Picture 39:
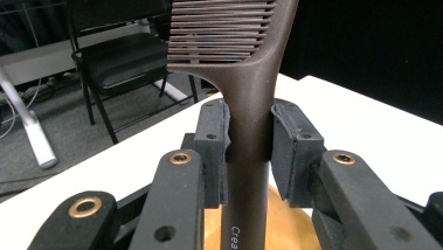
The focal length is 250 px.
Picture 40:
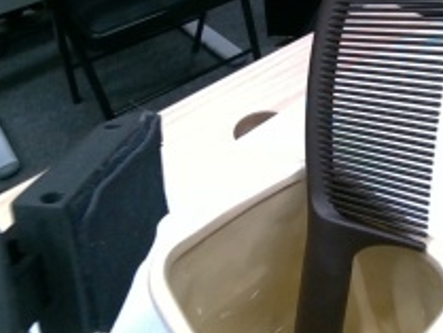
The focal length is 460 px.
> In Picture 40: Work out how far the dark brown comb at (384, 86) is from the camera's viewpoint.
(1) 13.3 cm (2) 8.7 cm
(1)
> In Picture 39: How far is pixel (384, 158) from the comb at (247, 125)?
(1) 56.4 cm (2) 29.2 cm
(2)
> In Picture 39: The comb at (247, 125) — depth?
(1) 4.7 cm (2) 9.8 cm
(2)
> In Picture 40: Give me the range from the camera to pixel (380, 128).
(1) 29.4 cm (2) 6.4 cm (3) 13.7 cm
(3)
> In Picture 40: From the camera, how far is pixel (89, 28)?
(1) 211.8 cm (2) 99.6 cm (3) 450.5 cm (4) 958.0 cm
(2)
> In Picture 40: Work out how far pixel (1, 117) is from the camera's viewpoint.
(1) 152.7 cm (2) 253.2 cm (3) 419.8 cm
(1)
